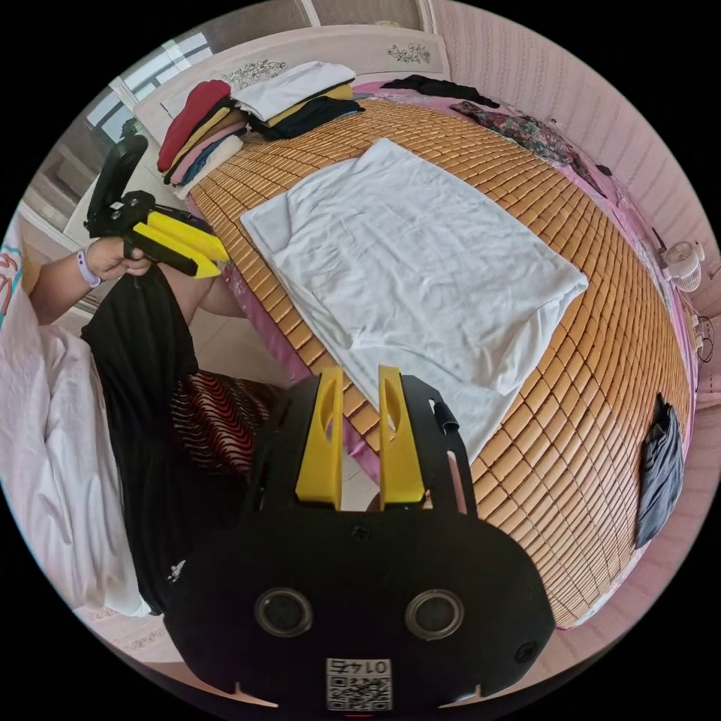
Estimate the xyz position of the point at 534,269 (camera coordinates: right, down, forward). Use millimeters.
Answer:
(250, -137, 219)

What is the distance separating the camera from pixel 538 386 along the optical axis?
194 millimetres

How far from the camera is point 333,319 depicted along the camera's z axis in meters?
0.236

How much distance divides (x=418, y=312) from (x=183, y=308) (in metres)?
0.445

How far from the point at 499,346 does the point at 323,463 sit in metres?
0.216

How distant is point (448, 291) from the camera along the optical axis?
226 millimetres

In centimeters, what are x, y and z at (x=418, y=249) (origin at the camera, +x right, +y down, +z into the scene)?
(7.7, -15.0, 24.2)

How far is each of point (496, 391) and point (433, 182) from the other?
357 millimetres

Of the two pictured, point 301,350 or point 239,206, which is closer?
point 301,350

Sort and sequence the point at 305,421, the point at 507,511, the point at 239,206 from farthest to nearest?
the point at 239,206 → the point at 507,511 → the point at 305,421

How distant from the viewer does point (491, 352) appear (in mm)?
199

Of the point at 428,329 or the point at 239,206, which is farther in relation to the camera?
the point at 239,206

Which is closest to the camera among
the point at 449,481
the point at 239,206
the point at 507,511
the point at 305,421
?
the point at 449,481

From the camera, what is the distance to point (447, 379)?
208mm

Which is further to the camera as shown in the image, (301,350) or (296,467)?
(301,350)

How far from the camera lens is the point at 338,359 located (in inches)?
9.05

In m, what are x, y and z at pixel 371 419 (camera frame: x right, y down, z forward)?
(0.013, 0.056, 0.217)

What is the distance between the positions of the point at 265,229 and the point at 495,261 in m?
0.353

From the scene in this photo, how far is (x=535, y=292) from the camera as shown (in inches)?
8.03

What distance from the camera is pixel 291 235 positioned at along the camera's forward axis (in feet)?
0.898

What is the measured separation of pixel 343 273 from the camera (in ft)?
0.810

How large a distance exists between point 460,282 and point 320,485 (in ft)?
0.836

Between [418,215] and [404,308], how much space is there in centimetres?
15.9
